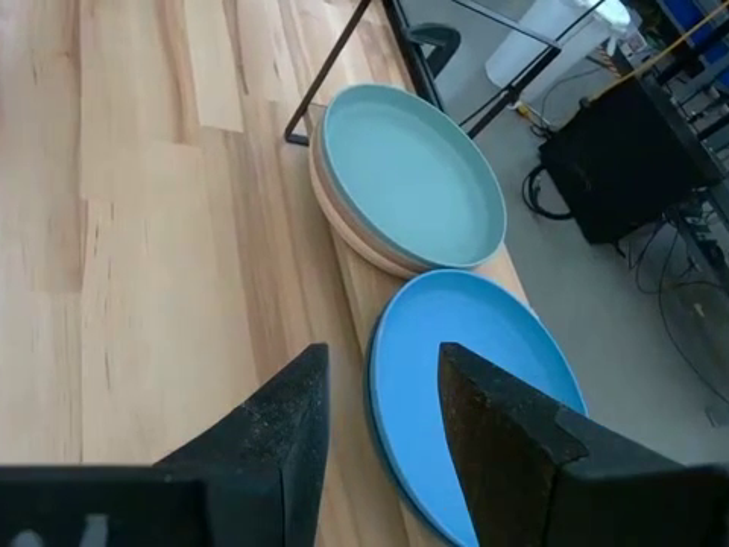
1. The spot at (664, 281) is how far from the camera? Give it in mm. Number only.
2835
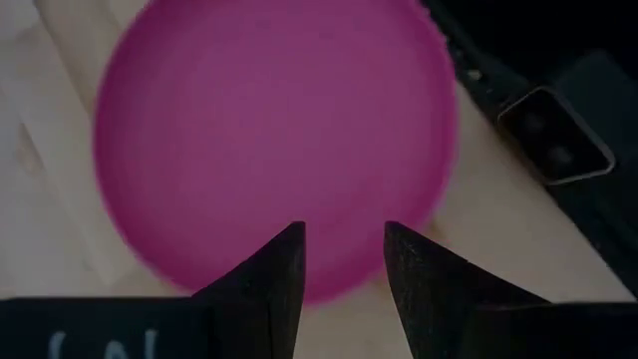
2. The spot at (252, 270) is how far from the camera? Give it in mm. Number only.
70
